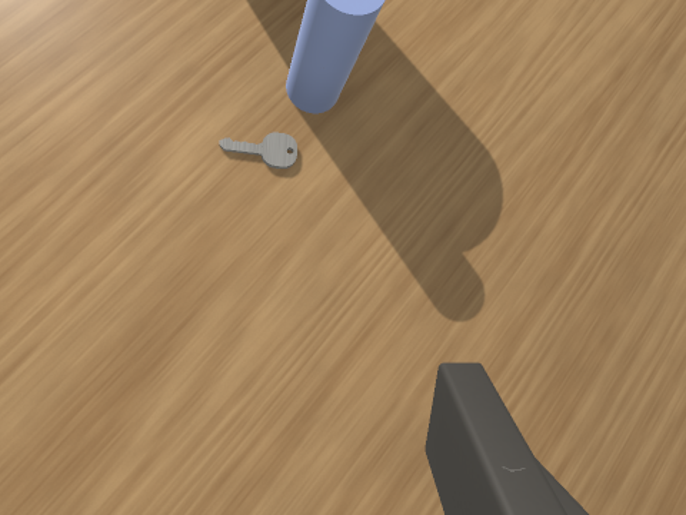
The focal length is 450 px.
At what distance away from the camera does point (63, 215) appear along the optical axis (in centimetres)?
22.1

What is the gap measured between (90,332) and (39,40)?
6.37 inches

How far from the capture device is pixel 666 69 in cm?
34.9

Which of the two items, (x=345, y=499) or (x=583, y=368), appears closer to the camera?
(x=345, y=499)

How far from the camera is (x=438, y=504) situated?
0.804ft

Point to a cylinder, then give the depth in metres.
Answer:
[327,50], 0.213 metres

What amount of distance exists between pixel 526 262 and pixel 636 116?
14.3 cm

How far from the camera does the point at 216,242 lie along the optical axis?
0.786ft

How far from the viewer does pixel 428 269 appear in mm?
269

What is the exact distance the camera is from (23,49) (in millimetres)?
231

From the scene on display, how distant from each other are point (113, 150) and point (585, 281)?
0.289 metres

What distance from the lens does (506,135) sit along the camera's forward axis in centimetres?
30.2

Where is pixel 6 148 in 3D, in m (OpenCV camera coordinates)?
(-0.173, -0.056, 0.220)

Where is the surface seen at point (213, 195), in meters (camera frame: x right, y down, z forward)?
(-0.071, -0.034, 0.244)

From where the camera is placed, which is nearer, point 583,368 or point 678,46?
point 583,368

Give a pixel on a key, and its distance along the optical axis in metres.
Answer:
(266, 149), 0.253 metres

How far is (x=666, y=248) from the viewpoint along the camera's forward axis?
1.042 feet

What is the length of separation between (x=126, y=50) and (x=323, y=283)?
0.172 meters

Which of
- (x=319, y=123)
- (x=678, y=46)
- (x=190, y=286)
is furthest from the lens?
(x=678, y=46)
